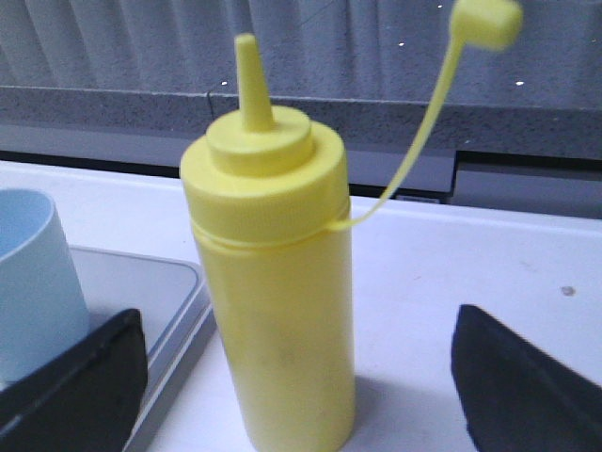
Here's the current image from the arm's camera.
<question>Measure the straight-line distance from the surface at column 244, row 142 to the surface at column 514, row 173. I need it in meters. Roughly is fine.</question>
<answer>About 0.31 meters</answer>
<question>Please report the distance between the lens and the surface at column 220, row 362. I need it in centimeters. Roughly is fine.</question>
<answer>About 30 centimeters</answer>
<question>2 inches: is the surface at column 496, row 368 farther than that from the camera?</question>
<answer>Yes</answer>
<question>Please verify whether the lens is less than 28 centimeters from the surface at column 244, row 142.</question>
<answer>Yes</answer>
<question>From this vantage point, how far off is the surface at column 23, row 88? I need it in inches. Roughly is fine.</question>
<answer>About 20 inches</answer>
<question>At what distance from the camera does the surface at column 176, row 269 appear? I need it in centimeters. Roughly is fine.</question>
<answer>About 32 centimeters</answer>
